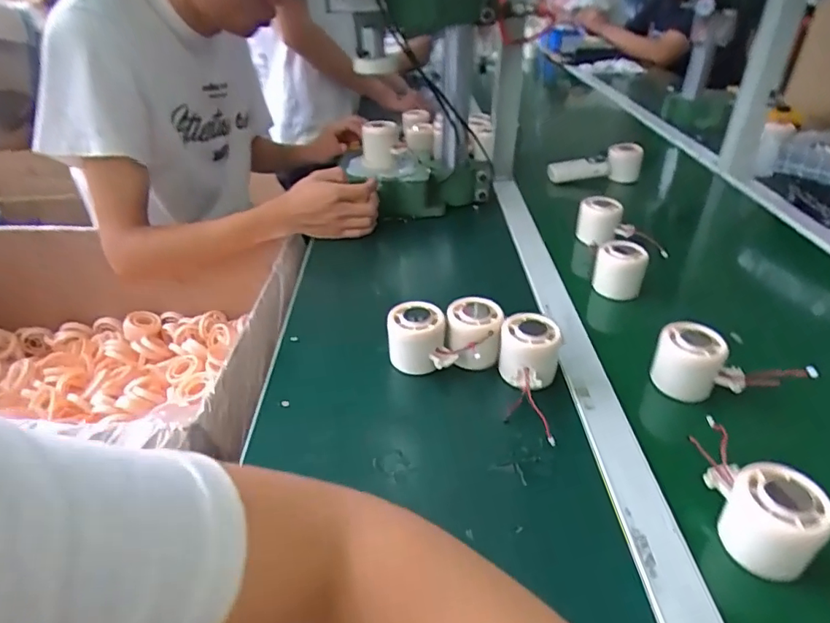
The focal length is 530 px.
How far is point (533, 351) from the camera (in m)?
0.482
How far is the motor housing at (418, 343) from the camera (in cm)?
53.5
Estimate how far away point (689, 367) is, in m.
0.488
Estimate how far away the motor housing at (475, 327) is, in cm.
54.2
